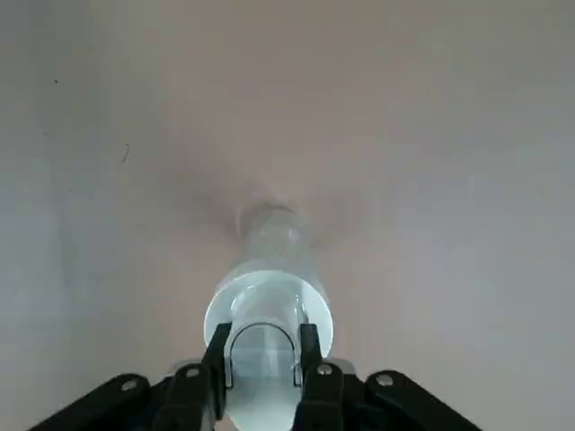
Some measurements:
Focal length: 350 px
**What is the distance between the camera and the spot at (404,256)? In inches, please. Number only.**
15

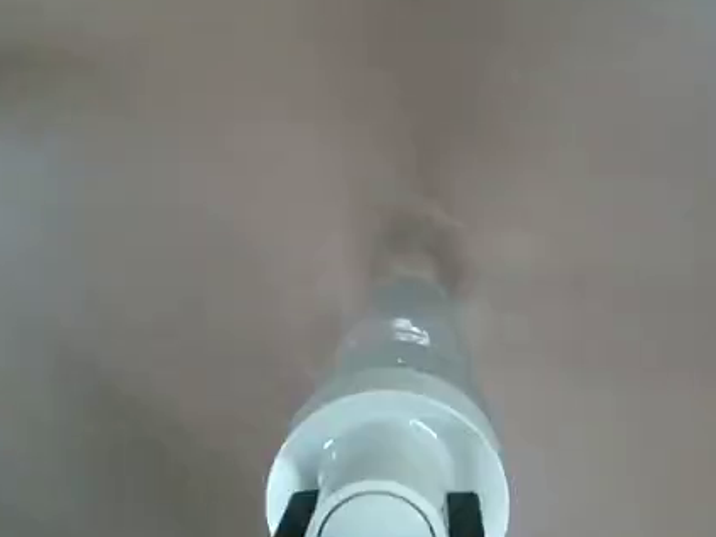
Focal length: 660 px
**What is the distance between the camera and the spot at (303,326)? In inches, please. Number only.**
16

